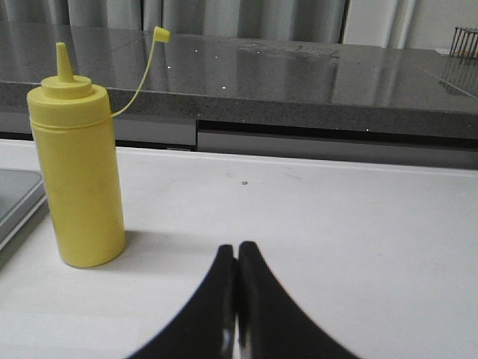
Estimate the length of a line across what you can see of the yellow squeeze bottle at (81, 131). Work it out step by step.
Physical span ≈ 19.8 cm
Opposite edges: (61, 43), (110, 260)
Apparent span = √((110 - 61)² + (260 - 43)²) = 222 px
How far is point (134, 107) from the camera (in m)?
0.558
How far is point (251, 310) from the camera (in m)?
0.081
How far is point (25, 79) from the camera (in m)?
0.565
